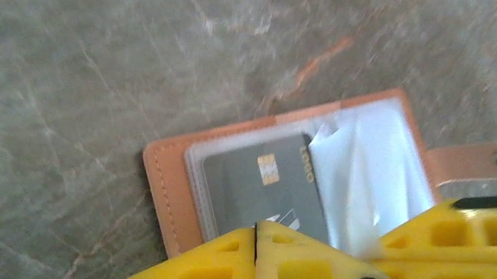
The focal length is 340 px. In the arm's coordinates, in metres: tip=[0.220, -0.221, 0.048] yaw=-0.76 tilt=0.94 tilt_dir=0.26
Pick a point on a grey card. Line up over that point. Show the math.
Grey card: pixel (261, 182)
Going straight down, the gripper lands at: (208, 237)
Gap right in the picture ≈ 0.021 m
Gap up in the picture ≈ 0.020 m
Picture right, in the arm's axes = (cos(yaw), sin(yaw)) = (cos(-0.76), sin(-0.76)) = (0.725, -0.689)
Picture up, in the arm's axes = (-sin(yaw), cos(yaw)) = (0.689, 0.725)
Move = gap right · picture right + gap up · picture up = 0.021 · (0.725, -0.689) + 0.020 · (0.689, 0.725) = (0.029, 0.000) m
New position = tip + move = (0.220, -0.221) + (0.029, 0.000) = (0.249, -0.221) m
Length of the move = √(0.029² + 0.000²) = 0.029 m
Lined up before moving (within 0.02 m)? 0.029 ≥ 0.02, so no
